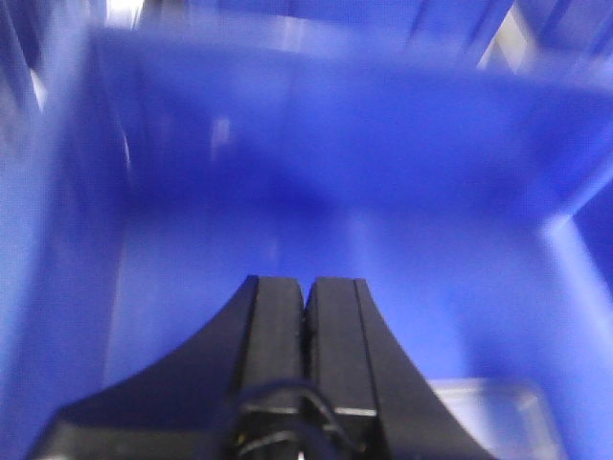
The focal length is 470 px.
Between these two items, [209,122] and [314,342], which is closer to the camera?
[314,342]

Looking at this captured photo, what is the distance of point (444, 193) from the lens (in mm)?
421

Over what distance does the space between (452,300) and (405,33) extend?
13.20 inches

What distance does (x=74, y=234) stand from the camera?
0.256m

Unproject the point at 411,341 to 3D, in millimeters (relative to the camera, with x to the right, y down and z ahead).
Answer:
(93, 107, 383)

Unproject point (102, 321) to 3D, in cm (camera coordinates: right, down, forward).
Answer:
(-12.1, 7.0, 29.8)

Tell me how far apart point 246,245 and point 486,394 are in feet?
0.726

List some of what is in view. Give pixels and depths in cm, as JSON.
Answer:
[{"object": "silver tray", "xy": [488, 408], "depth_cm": 36.2}, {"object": "blue box", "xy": [316, 172], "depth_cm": 37.6}]

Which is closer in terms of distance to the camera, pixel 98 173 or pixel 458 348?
pixel 98 173

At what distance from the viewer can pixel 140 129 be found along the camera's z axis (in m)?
0.339

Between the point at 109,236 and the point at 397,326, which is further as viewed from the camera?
the point at 397,326

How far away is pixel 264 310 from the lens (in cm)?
10.0

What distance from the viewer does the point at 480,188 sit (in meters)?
0.423

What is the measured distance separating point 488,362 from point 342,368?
34.7 centimetres

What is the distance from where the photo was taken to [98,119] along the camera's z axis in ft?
0.954

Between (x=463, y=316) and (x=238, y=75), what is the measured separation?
0.271 meters

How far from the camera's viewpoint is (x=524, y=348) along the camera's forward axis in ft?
1.320

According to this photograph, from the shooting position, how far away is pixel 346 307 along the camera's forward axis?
102 mm
